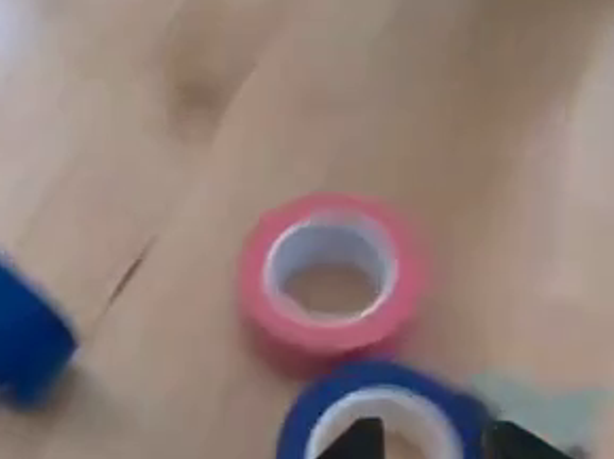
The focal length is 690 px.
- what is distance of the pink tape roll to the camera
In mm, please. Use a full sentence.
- The pink tape roll is at a depth of 233 millimetres.
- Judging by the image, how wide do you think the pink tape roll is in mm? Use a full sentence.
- The true width of the pink tape roll is 60 millimetres.
